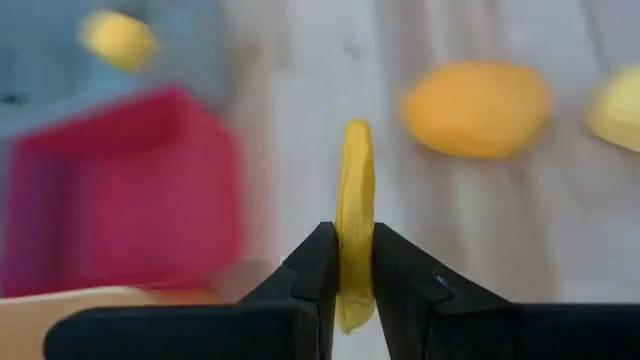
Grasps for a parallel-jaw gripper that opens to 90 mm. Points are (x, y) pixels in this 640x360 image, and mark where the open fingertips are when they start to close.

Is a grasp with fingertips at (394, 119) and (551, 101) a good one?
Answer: Yes

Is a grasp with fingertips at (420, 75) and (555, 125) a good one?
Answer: Yes

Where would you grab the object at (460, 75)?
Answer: [[393, 113], [554, 123]]

